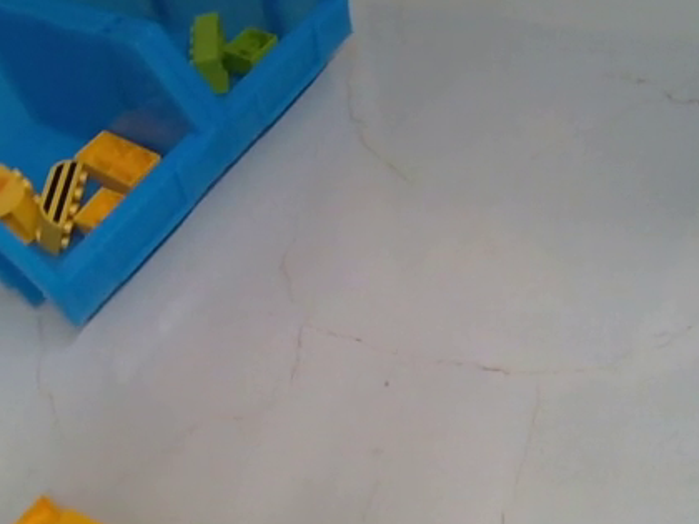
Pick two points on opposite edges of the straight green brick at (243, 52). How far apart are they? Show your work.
Physical size ≈ 4.2 cm
Opposite edges: (228, 68), (264, 32)
Apparent size = √((264 - 228)² + (68 - 32)²) = 51 px
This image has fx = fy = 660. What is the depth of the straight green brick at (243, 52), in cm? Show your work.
Depth = focal length · physical size / apparent size = 660 · 4.2 / 51 = 54.4 cm
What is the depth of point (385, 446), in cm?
33.7
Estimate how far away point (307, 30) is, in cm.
45.4
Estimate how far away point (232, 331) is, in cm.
39.5
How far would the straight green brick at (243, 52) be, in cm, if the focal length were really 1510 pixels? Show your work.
Depth = focal length · physical size / apparent size = 1510 · 4.2 / 51 = 124.4 cm
